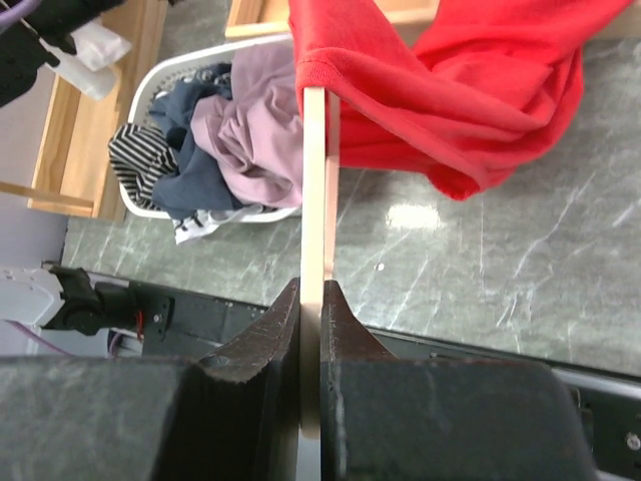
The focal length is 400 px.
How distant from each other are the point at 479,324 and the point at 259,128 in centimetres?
31.4

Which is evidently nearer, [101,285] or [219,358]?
[219,358]

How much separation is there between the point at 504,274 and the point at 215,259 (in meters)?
0.41

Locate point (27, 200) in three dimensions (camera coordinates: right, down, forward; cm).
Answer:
(-60.7, -7.6, 78.5)

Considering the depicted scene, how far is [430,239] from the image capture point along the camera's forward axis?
1.519 ft

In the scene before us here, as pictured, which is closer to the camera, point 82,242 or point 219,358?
point 219,358

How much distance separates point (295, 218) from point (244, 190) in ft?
0.45

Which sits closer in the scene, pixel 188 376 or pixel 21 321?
pixel 188 376

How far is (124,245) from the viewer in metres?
0.71

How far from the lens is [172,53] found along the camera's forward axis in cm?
72.6

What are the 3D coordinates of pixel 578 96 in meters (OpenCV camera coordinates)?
(0.246, -0.139, 0.381)

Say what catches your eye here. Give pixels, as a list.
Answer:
- pale wooden hanger (313, 219)

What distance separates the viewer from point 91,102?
813 millimetres

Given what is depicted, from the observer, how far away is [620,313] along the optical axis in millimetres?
372

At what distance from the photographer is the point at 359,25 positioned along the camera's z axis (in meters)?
0.17

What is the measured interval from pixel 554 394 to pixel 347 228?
1.585 feet

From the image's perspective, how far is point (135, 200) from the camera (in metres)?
0.58

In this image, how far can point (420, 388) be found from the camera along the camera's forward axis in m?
0.03
